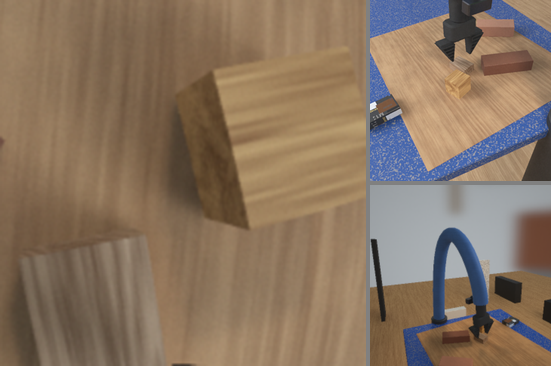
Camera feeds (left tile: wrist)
The block at column 96, row 326 appears at a camera distance of 144 millimeters.
The point at column 110, row 318 and the block at column 96, row 326 are 5 millimeters apart.
Along the camera's viewing axis, the point at column 180, row 211 is 172 millimeters out.
Between the point at column 120, row 247 and the point at column 106, row 23, the distance is 73 millimeters.
